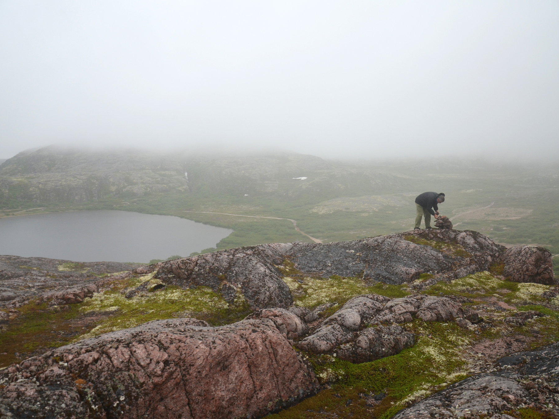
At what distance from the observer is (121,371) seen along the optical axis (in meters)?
10.3

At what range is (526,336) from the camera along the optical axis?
16.1 meters

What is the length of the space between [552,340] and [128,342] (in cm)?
2048

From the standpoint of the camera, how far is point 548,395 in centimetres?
996

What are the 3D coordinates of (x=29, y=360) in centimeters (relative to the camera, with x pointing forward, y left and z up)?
(1012, 911, -552)

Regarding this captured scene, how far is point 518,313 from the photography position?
18426 millimetres

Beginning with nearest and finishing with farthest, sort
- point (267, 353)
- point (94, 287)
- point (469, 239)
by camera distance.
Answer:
1. point (267, 353)
2. point (94, 287)
3. point (469, 239)

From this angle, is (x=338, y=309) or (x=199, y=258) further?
(x=199, y=258)

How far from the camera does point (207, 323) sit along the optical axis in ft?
56.1

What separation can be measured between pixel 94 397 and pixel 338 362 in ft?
33.7

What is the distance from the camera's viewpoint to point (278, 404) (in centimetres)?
1184

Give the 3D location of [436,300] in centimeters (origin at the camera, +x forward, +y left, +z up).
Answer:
(1851, -988, -581)

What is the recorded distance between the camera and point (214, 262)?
26.8 meters

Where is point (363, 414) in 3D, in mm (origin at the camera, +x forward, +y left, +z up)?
(11204, -3220, -7979)

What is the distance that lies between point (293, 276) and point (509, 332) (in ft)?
53.1

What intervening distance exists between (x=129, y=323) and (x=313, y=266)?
17.9 metres

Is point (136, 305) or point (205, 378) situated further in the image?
point (136, 305)

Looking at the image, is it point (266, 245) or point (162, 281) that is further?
point (266, 245)

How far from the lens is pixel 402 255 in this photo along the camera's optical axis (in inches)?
1123

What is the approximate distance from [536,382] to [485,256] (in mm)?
21110

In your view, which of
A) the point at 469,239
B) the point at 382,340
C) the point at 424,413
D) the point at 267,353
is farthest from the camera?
the point at 469,239

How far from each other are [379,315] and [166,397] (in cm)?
1230

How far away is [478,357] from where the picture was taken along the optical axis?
47.1ft
